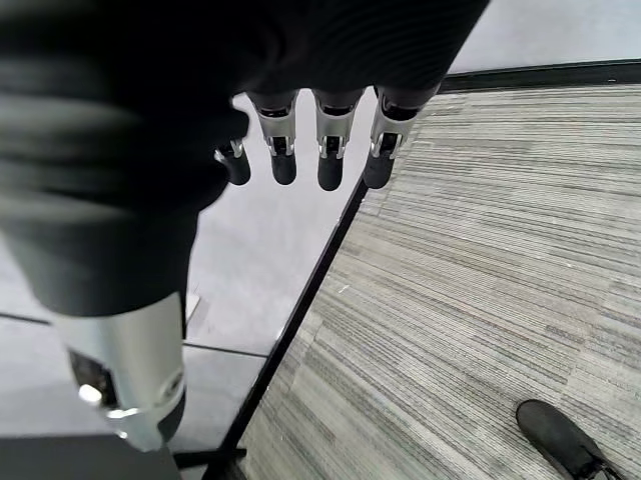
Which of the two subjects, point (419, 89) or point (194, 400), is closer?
point (419, 89)

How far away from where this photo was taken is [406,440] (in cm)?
60.5

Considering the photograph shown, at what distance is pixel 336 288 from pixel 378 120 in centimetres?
70.3

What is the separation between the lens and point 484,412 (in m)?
0.55

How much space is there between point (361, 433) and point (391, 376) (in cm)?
13.3

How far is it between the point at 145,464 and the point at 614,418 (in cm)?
76.7

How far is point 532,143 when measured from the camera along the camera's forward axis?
0.66 m

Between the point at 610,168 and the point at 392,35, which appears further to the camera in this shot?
the point at 610,168

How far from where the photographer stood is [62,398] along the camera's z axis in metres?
0.53

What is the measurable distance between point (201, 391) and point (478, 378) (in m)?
0.58

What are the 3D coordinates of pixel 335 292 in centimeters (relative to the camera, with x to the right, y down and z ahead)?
(7.2, 9.6, 82.3)

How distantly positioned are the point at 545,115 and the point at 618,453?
625mm

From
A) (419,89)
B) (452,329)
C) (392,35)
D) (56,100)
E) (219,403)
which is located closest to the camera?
(56,100)

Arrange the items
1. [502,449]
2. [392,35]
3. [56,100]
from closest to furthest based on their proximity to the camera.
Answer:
1. [56,100]
2. [392,35]
3. [502,449]

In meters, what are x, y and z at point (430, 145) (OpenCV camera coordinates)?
(0.313, -0.283, 0.807)

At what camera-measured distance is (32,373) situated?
19.22 inches

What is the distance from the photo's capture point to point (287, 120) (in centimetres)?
15.1

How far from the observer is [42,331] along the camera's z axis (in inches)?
18.93

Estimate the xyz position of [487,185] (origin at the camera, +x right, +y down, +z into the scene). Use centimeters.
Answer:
(38.9, -15.3, 68.5)

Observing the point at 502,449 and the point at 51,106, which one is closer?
the point at 51,106

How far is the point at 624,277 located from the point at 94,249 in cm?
70.7

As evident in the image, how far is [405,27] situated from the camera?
2.66 inches

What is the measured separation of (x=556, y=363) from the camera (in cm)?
51.6
